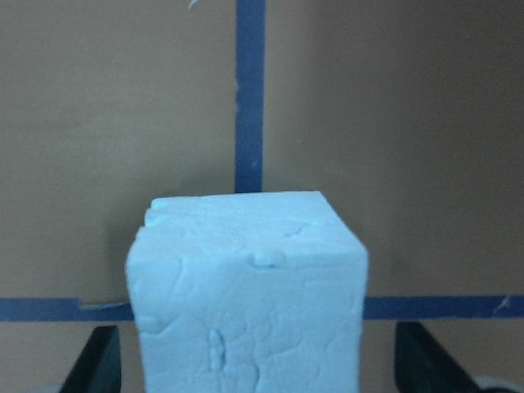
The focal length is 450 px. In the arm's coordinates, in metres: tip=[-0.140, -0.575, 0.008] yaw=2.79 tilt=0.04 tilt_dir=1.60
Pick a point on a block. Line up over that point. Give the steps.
Block: at (248, 282)
Going straight down, the gripper lands at: (250, 310)
Offset right in the image ≈ -0.004 m
Offset up in the image ≈ 0.038 m
Image right, in the arm's axes = (cos(yaw), sin(yaw)) = (cos(2.79), sin(2.79)) = (-0.939, 0.344)
Image up, in the arm's axes = (-sin(yaw), cos(yaw)) = (-0.344, -0.939)
Move = offset right · image right + offset up · image up = -0.004 · (-0.939, 0.344) + 0.038 · (-0.344, -0.939) = (-0.009, -0.037) m
Goal = tip + move = (-0.140, -0.575) + (-0.009, -0.037) = (-0.149, -0.612) m
Length of the move = √((-0.009)² + (-0.037)²) = 0.038 m
Lined up already (within 0.02 m)? 0.038 ≥ 0.02, so no
